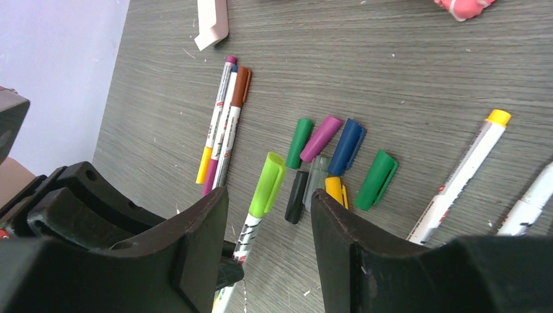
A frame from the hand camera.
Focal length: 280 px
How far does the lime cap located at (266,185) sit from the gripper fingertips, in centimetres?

1.9 centimetres

